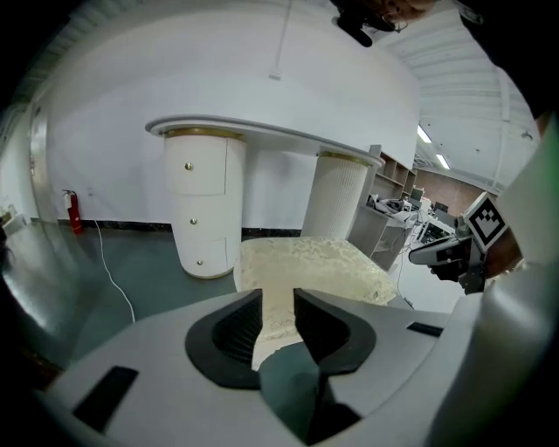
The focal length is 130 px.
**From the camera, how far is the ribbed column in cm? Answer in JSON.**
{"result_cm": 61.4}

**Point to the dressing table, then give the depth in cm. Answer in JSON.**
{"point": [261, 132], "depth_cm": 39.5}

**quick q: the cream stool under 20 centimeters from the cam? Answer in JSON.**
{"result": false}

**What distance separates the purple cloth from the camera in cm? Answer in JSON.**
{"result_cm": null}

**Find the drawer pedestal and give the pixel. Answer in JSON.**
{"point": [205, 204]}

